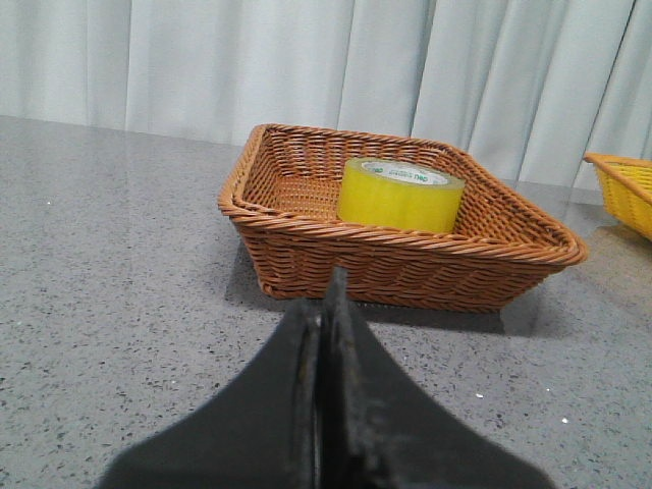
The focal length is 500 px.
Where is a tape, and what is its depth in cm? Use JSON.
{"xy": [383, 193], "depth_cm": 41.7}
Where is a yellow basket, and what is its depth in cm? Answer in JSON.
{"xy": [626, 177], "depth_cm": 57.5}
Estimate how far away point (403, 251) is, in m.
0.299
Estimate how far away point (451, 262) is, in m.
0.306
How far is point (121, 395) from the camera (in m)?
0.234
